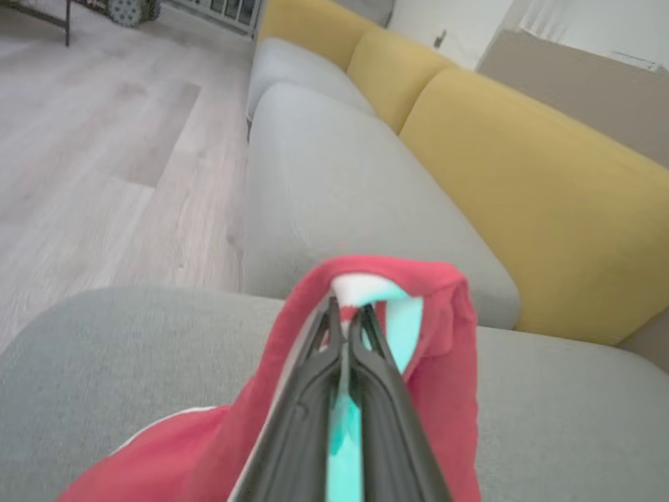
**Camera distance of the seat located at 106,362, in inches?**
11.6 in

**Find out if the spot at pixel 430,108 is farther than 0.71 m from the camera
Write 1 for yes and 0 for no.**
1

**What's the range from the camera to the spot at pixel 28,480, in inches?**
8.5 in

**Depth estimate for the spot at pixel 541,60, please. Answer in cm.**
122.2 cm

